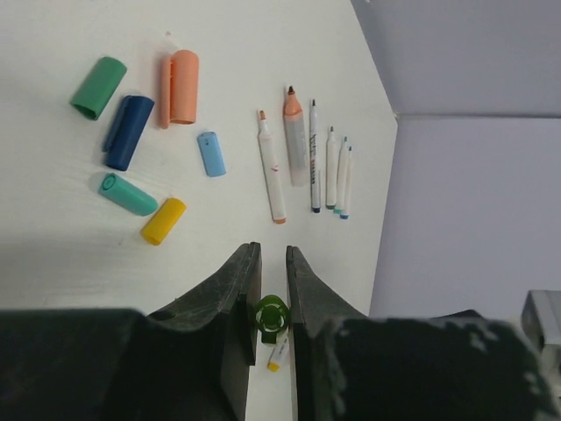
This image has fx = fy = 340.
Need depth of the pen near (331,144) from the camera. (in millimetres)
450 millimetres
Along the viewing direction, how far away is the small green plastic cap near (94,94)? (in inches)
6 inches
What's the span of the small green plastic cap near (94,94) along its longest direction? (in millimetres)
31 millimetres
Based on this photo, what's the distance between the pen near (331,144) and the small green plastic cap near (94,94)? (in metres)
0.33 metres
